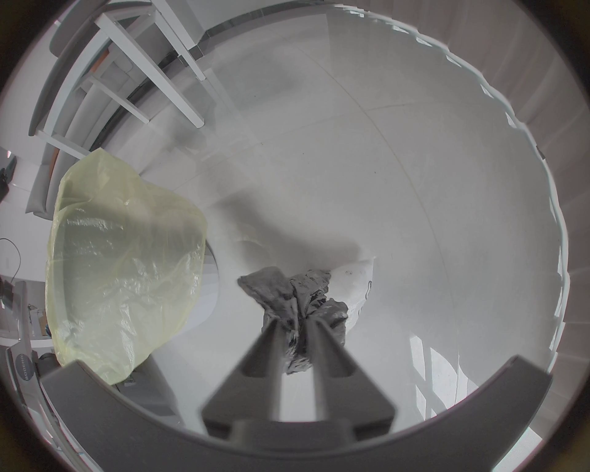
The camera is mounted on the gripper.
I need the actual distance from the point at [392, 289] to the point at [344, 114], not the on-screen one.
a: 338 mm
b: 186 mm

a

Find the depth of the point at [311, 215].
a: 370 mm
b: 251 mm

b

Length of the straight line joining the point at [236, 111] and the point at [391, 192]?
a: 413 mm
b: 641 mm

a

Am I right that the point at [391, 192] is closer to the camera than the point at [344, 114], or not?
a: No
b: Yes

b

